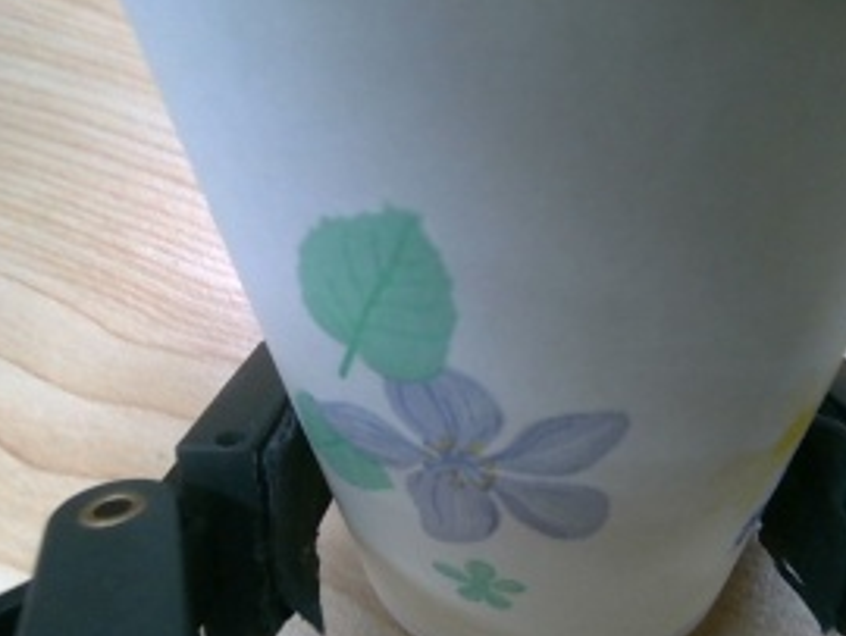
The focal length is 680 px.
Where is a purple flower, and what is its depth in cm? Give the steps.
Position in the image: (468, 480)
Opposite edges: (335, 427), (605, 495)
Size in pixels = sqrt((605 - 335)^2 + (495 - 427)^2) = 278 px
Real size: about 2.4 cm
Distance from the camera = focal length * real size / size in pixels = 680 * 2.4 / 278 = 5.9 cm
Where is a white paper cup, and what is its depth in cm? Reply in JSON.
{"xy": [565, 151], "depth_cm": 3.6}
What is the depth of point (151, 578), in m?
0.06
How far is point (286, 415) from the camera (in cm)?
7.7
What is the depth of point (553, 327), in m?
0.04
